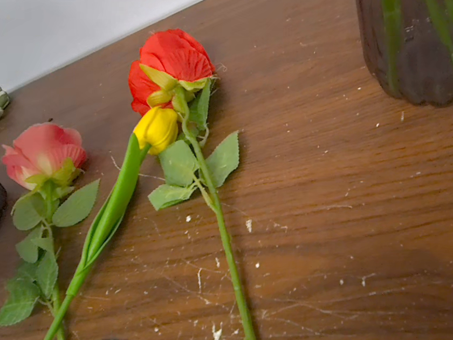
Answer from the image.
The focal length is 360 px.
[request] The pink rose at column 48, row 144: how wide, in inches?
[reply] 2 inches
[request] closer one? the pink rose at column 48, row 144 / the thin leafy rose stem at column 206, row 185
[reply] the thin leafy rose stem
[request] What's the camera depth reading for the yellow tulip at column 156, row 131, in inches?
[reply] 13 inches
